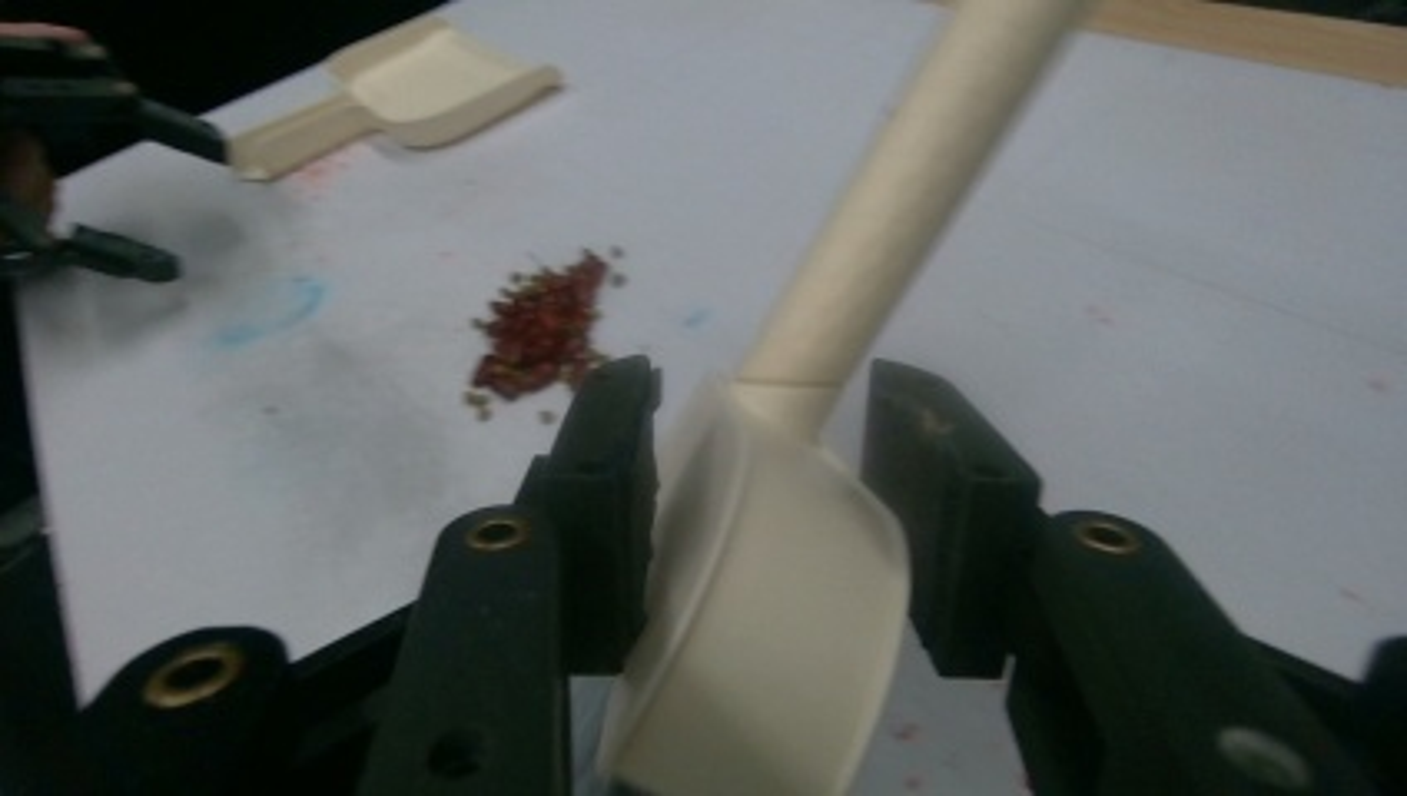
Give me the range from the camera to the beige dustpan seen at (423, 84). 0.481 m
